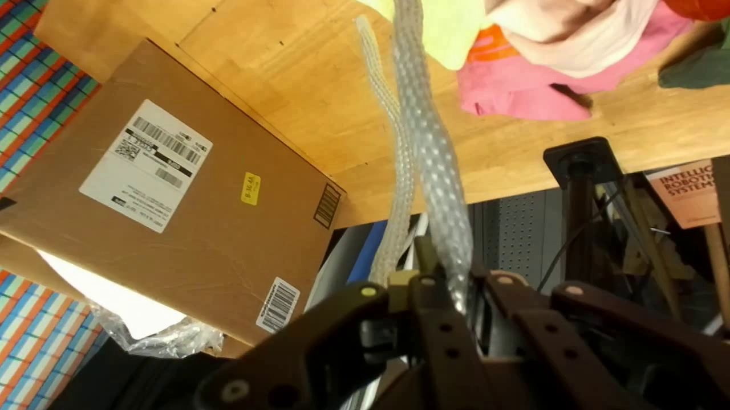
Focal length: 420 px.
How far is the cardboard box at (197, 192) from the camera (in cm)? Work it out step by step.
True span ≈ 30.5 cm
Opposite edges: (125, 286), (253, 121)
Span in pixels = √((253 − 125)² + (286 − 121)²) = 209 px
Distance = focal length × true span ÷ span in pixels = 420 × 30.5 ÷ 209 = 61.3 cm
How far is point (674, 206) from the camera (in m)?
1.07
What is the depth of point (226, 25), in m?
0.53
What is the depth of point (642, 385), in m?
0.10
